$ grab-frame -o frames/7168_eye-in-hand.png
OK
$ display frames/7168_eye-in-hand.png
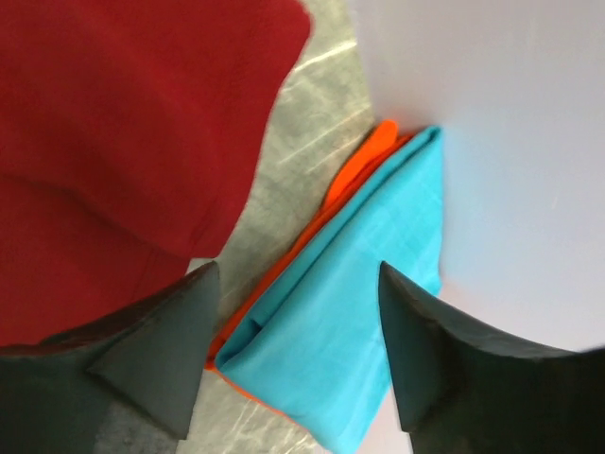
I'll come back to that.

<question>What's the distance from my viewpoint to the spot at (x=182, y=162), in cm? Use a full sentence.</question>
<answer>Along the camera's viewing axis, the spot at (x=182, y=162) is 16.3 cm out.</answer>
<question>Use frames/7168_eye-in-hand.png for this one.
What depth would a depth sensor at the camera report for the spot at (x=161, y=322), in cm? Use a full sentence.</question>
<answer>The camera depth at the spot at (x=161, y=322) is 9.3 cm.</answer>
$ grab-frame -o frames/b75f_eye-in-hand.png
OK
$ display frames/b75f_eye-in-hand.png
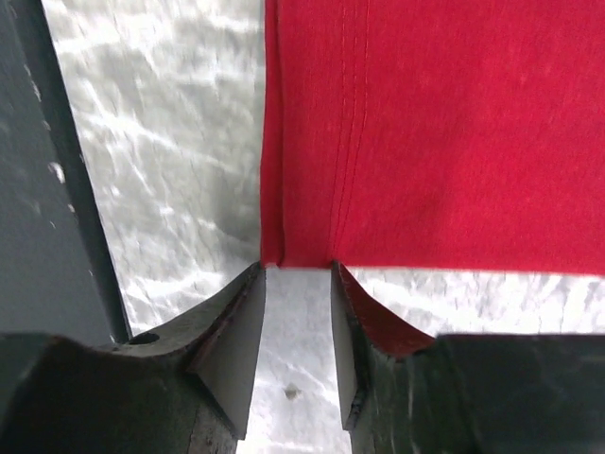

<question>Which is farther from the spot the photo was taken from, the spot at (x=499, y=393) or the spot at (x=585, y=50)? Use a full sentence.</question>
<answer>Depth comparison of the spot at (x=499, y=393) and the spot at (x=585, y=50): the farther is the spot at (x=585, y=50).</answer>
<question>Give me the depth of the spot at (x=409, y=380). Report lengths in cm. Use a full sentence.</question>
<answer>The spot at (x=409, y=380) has a depth from the camera of 4.5 cm.</answer>
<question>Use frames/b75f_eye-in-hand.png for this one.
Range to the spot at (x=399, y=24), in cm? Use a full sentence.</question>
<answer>Seen from the camera, the spot at (x=399, y=24) lies at a depth of 10.7 cm.</answer>
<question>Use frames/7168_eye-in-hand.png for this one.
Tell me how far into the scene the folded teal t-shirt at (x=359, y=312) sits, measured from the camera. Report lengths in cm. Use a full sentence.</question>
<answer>Measured from the camera, the folded teal t-shirt at (x=359, y=312) is 25.6 cm away.</answer>
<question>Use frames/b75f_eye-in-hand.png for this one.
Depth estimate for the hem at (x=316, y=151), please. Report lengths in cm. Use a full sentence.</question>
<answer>Measured from the camera, the hem at (x=316, y=151) is 12.5 cm away.</answer>
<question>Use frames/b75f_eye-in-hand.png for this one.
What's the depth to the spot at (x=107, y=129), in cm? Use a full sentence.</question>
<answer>Seen from the camera, the spot at (x=107, y=129) lies at a depth of 11.8 cm.</answer>
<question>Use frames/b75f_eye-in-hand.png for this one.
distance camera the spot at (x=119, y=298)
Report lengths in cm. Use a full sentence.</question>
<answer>The spot at (x=119, y=298) sits 15.3 cm from the camera.</answer>
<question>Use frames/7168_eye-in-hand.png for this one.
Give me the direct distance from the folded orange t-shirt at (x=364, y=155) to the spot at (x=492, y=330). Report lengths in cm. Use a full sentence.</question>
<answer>The Euclidean distance from the folded orange t-shirt at (x=364, y=155) to the spot at (x=492, y=330) measures 18.6 cm.</answer>
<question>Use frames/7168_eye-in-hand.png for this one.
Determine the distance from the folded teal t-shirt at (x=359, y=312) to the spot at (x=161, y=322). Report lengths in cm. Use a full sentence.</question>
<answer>The folded teal t-shirt at (x=359, y=312) and the spot at (x=161, y=322) are 18.1 cm apart.</answer>
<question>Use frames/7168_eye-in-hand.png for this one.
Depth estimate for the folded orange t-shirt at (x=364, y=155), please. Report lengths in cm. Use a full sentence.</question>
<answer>Looking through the camera, the folded orange t-shirt at (x=364, y=155) is about 25.5 cm away.</answer>
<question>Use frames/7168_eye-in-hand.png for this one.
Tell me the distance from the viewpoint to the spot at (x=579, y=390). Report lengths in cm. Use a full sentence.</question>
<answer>The camera depth at the spot at (x=579, y=390) is 4.1 cm.</answer>
